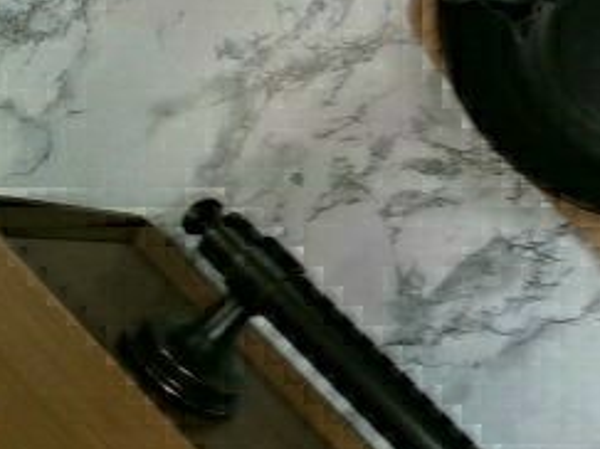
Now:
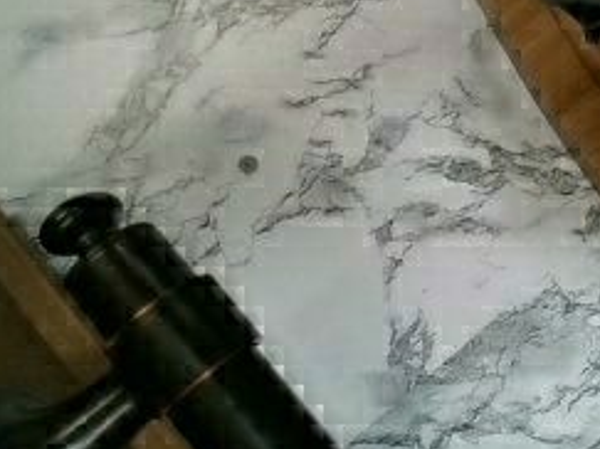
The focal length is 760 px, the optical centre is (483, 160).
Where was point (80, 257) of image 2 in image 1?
[202, 235]
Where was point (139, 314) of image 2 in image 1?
[237, 259]
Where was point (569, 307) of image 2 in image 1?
[509, 247]
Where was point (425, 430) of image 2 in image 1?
[426, 334]
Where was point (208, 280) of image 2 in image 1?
[273, 240]
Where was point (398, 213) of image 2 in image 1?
[393, 198]
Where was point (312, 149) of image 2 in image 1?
[334, 164]
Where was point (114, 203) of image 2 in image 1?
[218, 205]
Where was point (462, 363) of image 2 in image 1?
[444, 290]
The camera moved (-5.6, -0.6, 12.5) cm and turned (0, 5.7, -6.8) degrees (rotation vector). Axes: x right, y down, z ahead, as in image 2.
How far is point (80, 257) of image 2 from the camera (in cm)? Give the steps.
In image 1: (202, 235)
Lens distortion: small
Corrected for the turn = (202, 235) rotated by (0, -5.7, 6.8) degrees = (105, 198)
Parallax in y = 198 − 257 = -59 px
Pixels from centre = 198 − 160 = 38 px
Depth = (focal length × move down − pixels from centre × move ahead) ÷ parallax = (760 × (-0.6) − 38 × 12.5) ÷ (-59) = (-456 − 475) ÷ (-59) = -931 ÷ (-59) = 15.8 cm
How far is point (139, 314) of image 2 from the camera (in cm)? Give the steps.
In image 1: (237, 259)
Lens distortion: small
Corrected for the turn = (237, 259) rotated by (0, -5.7, 6.8) degrees = (140, 227)
Parallax in y = 227 − 314 = -87 px
Pixels from centre = 227 − 160 = 67 px
Depth = (focal length × move down − pixels from centre × move ahead) ÷ parallax = (760 × (-0.6) − 67 × 12.5) ÷ (-87) = (-456 − 837.5) ÷ (-87) = -1293.5 ÷ (-87) = 14.9 cm
